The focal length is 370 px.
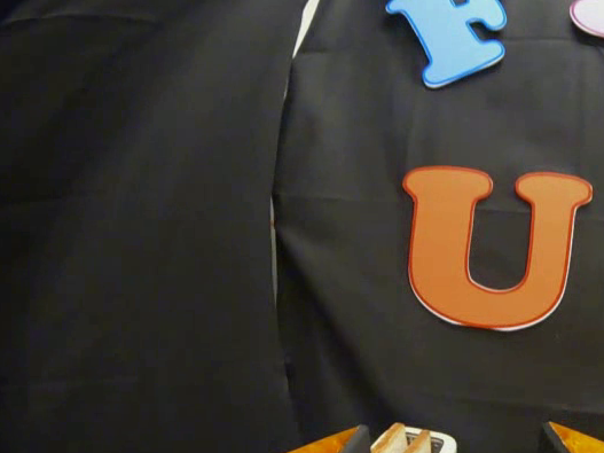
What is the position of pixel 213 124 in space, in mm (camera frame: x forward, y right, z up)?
(645, -178, 207)

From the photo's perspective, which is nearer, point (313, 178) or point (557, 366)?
point (557, 366)

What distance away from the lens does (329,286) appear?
669 millimetres

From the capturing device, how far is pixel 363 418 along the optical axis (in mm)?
635

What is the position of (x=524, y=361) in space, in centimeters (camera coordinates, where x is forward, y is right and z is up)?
(46.0, 33.7, -24.6)

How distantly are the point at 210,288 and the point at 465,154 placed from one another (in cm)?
50.8

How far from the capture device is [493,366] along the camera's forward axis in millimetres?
489

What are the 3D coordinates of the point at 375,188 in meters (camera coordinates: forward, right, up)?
(0.635, 0.126, 0.075)

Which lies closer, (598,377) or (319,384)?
(598,377)

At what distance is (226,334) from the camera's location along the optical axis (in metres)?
0.651

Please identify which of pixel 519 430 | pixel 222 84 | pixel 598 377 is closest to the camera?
pixel 598 377

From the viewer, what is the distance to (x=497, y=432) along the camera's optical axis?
466 mm

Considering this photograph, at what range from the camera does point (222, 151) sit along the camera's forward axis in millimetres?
657

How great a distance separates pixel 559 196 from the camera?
45.2 centimetres

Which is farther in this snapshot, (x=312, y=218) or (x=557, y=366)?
(x=312, y=218)

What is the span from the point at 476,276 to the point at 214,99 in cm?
58.9

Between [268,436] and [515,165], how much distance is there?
2.501ft

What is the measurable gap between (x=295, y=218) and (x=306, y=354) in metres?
0.304

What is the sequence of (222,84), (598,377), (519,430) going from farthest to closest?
(222,84), (519,430), (598,377)

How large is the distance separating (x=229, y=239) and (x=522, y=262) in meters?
0.504

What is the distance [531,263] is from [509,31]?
1.614ft

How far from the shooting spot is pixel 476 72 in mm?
547

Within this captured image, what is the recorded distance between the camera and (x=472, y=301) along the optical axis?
0.522 metres
